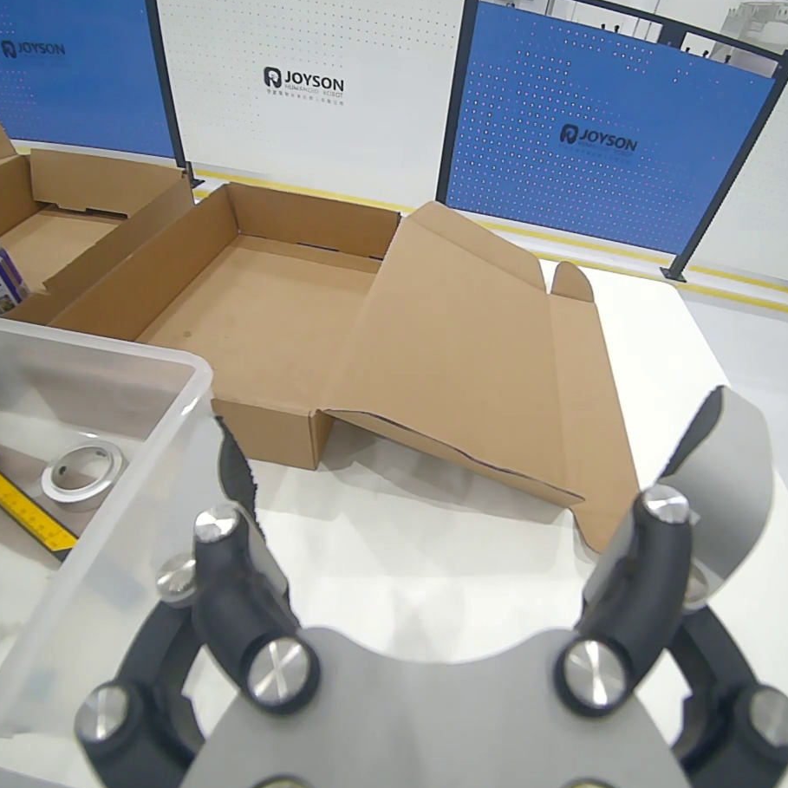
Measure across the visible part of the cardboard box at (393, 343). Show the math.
True span ≈ 47.9 cm
Opposite edges: (114, 269), (618, 403)
Span in pixels = √((618 - 114)² + (403 - 269)²) = 522 px
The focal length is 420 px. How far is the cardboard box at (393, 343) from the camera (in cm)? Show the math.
Depth = focal length × true span / span in pixels = 420 × 47.9 / 522 = 38.5 cm
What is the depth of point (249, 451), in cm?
30.8
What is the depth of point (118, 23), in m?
1.850
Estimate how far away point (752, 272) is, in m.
2.468
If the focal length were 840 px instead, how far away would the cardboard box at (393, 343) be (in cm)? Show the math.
Depth = focal length × true span / span in pixels = 840 × 47.9 / 522 = 77.1 cm
